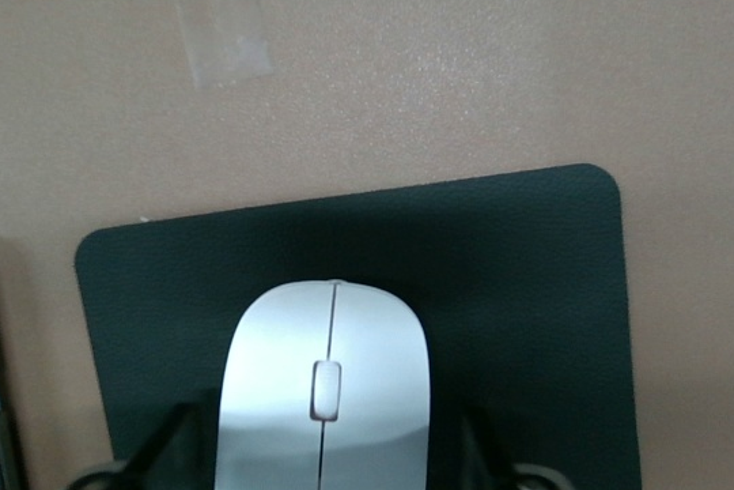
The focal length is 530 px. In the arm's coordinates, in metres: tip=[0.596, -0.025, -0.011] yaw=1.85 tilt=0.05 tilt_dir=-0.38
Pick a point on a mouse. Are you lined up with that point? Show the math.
Mouse: at (321, 464)
Going straight down, the gripper lands at: (330, 424)
Error right in the picture ≈ 0.001 m
Error up in the picture ≈ 0.002 m
Picture right, in the arm's axes = (cos(yaw), sin(yaw)) = (cos(1.85), sin(1.85)) = (-0.276, 0.961)
Picture up, in the arm's axes = (-sin(yaw), cos(yaw)) = (-0.961, -0.276)
Move = error right · picture right + error up · picture up = 0.001 · (-0.276, 0.961) + 0.002 · (-0.961, -0.276) = (-0.002, 0.000) m
Target = tip + move = (0.596, -0.025) + (-0.002, 0.000) = (0.594, -0.025) m
Length of the move = √((-0.002)² + 0.000²) = 0.002 m
Lined up (within 0.02 m)? 0.002 < 0.02, so yes
